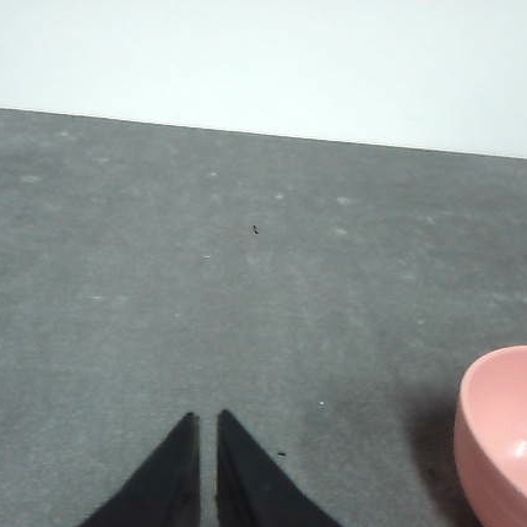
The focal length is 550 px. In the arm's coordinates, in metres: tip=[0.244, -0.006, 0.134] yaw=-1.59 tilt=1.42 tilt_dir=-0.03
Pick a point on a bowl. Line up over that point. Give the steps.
Bowl: pixel (522, 435)
Where the gripper would land: below the image
Error right in the image ≈ 0.162 m
Error up in the image ≈ 0.114 m
Image right, in the arm's axes = (cos(yaw), sin(yaw)) = (cos(-1.59), sin(-1.59)) = (-0.019, -1.000)
Image up, in the arm's axes = (-sin(yaw), cos(yaw)) = (1.000, -0.019)
Move = error right × image right + error up × image up = 0.162 × (-0.019, -1.000) + 0.114 × (1.000, -0.019) = (0.111, -0.164) m
New position = tip + move = (0.244, -0.006) + (0.111, -0.164) = (0.355, -0.170) m
Length of the move = √(0.111² + (-0.164)²) = 0.198 m
Already lined up (within 0.02 m)? 0.198 ≥ 0.02, so no
